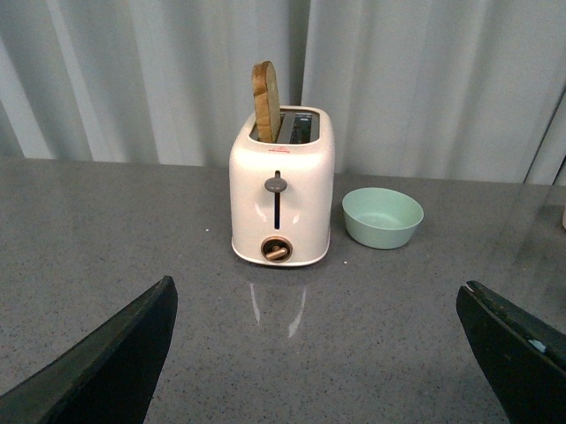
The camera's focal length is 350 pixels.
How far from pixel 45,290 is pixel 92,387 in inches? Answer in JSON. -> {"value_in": 17.9}
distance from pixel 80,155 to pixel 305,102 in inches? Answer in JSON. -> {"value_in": 20.1}
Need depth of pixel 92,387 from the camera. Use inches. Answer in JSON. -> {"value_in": 2.5}
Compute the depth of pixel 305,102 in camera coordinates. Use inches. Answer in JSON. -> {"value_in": 25.0}
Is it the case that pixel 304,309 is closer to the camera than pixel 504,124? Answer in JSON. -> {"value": true}
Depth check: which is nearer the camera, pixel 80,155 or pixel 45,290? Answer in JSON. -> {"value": "pixel 45,290"}
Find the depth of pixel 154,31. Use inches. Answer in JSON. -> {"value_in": 23.5}
